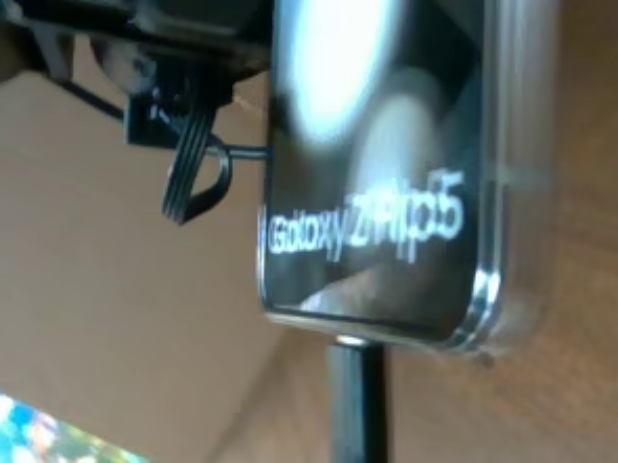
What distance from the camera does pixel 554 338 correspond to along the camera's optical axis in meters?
0.36

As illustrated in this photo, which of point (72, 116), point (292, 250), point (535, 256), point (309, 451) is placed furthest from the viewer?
point (72, 116)

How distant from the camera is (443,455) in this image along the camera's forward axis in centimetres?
39.0

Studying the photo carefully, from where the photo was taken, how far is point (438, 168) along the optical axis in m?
0.07

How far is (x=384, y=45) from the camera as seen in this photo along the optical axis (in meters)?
0.09

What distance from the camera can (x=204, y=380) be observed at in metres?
0.77

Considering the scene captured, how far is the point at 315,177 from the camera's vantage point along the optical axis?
10.4 cm

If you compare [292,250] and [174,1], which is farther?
[174,1]

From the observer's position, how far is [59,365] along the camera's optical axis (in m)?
0.75

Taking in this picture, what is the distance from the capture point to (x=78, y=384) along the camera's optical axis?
0.76 meters

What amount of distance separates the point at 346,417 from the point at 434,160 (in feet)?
0.13

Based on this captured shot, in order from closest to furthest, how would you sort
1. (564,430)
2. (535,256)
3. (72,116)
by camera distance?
(535,256), (564,430), (72,116)

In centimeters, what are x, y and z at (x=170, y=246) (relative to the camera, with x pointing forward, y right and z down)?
(74.4, -14.6, 1.6)

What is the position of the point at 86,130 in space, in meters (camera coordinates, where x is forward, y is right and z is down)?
(0.712, -0.222, -0.101)

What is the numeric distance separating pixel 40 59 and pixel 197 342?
1.759 feet

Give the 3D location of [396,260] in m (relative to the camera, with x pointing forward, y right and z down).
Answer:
(0.079, 0.010, 0.003)

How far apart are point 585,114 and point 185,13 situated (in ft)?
1.24

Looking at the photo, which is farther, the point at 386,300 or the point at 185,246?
the point at 185,246

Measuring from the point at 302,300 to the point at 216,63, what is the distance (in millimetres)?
117

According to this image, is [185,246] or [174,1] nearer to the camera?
[174,1]

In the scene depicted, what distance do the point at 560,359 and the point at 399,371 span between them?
167 millimetres

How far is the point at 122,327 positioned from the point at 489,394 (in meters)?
0.48

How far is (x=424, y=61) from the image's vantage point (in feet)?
0.25
